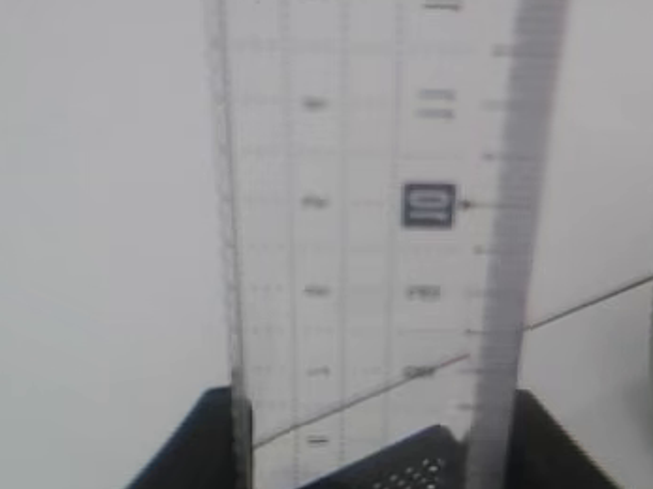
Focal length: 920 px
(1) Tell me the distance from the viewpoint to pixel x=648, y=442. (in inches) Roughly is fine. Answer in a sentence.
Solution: The range from the camera to pixel x=648, y=442 is 11 inches.
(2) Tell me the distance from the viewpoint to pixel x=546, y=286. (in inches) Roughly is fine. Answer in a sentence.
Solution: The range from the camera to pixel x=546, y=286 is 13 inches.
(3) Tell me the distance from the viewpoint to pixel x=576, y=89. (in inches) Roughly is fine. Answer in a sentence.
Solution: The range from the camera to pixel x=576, y=89 is 17 inches.
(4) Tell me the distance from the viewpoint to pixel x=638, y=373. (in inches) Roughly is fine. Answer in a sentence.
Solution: The range from the camera to pixel x=638, y=373 is 12 inches.
